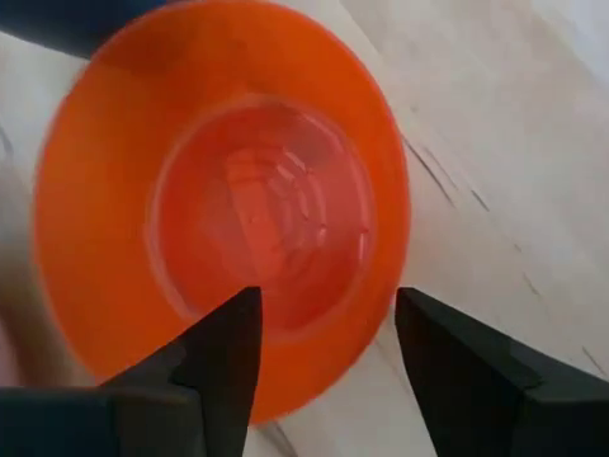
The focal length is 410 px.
The orange bowl at [221, 172]: nearer than 5in to the end effector's fingertips?
Answer:
yes
